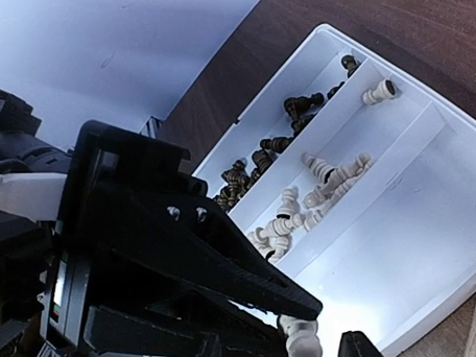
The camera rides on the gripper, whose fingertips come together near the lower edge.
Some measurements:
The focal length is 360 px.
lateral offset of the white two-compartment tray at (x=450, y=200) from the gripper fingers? right 117 mm
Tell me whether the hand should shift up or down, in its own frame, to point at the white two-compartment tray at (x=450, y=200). down
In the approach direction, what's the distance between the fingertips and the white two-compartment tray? 127 mm
